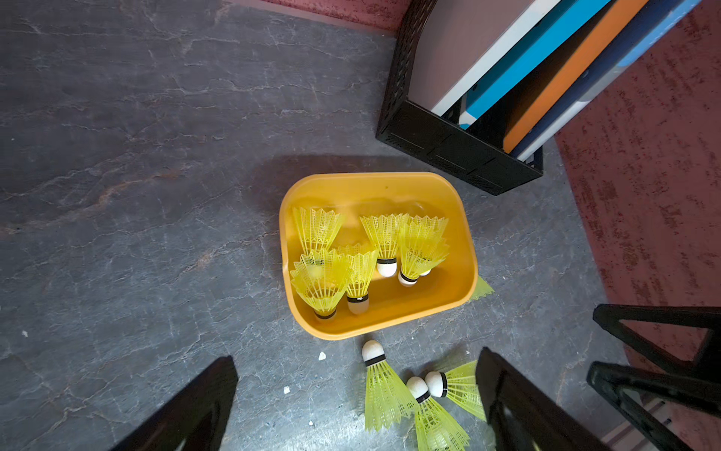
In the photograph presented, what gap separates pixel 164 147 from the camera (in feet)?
0.962

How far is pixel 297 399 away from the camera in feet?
0.926

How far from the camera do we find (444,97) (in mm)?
324

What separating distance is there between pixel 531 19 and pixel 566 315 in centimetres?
46.8

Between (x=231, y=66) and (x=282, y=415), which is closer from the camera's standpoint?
(x=282, y=415)

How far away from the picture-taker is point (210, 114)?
321 millimetres

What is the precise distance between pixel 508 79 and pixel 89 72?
18.64 inches

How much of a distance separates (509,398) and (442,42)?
385 mm

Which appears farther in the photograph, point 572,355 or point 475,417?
point 572,355

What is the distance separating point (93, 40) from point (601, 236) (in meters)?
0.938

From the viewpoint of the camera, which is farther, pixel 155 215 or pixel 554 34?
pixel 155 215

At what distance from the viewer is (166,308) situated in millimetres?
259

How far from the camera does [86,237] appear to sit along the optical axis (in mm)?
250

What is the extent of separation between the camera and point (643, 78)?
499 mm

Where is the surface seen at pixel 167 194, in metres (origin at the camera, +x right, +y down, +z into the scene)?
(-0.212, -0.031, 0.283)

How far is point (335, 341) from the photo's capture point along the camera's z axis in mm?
312

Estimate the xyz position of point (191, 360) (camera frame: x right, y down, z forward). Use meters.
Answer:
(-0.167, 0.129, 0.256)
